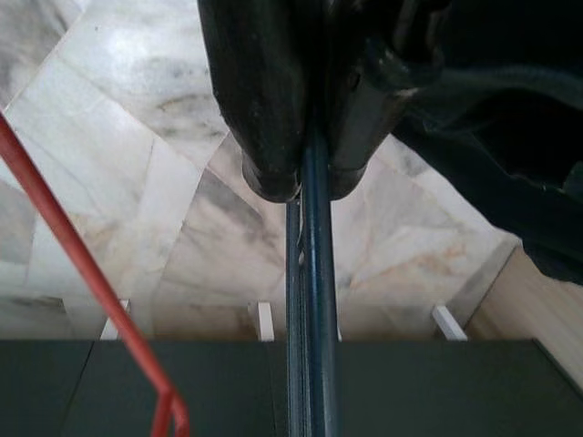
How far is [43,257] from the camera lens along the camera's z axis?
0.882m

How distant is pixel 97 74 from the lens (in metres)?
0.683

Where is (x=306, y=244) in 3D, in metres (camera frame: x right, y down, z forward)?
(0.003, 0.004, 0.067)

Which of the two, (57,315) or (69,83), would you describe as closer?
(69,83)

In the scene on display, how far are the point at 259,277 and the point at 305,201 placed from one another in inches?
37.52

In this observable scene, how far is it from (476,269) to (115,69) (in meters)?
1.100

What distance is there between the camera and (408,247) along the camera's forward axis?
1.011 meters

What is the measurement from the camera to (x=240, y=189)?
84.9 cm

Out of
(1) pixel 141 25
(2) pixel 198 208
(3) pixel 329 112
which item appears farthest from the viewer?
(2) pixel 198 208

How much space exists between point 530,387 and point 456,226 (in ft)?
1.444

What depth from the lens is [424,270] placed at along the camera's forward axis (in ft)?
3.546

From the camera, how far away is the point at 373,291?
110.0 cm

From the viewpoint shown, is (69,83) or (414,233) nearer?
(69,83)

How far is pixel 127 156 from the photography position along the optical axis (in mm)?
774

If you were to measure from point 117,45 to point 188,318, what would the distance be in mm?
719

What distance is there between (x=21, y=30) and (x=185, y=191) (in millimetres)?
403

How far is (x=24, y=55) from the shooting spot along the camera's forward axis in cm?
65.4

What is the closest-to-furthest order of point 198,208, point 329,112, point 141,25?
point 329,112 → point 141,25 → point 198,208

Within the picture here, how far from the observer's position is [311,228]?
0.066m

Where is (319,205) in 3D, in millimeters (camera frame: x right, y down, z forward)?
(5, -3, 68)

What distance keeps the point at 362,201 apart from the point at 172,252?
49.6 centimetres

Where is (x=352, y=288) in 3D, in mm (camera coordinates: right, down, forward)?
(182, 199, 1078)

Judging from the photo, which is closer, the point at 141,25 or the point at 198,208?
the point at 141,25
